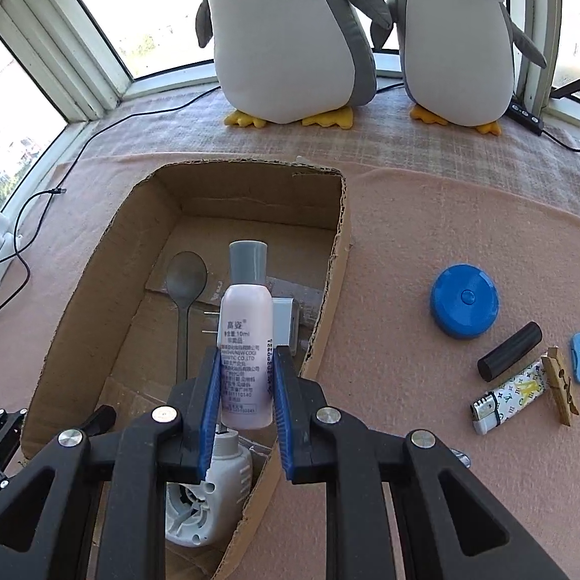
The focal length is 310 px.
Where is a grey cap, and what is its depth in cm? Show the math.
Pixel: (249, 263)
Edge pixels: (229, 261), (266, 263)
Size in the image = sqrt((266 - 229)^2 + (263 - 261)^2) = 37 px
Actual size ≈ 1.5 cm
Depth = focal length * actual size / size in the image = 310 * 1.5 / 37 = 12.6 cm
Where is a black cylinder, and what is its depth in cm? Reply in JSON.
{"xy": [509, 351], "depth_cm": 13.6}
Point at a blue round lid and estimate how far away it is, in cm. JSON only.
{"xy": [465, 301], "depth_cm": 16.2}
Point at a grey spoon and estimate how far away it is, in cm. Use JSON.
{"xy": [187, 288], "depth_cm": 23.0}
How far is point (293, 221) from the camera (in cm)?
23.8
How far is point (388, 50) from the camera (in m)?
0.296
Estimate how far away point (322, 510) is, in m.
0.145
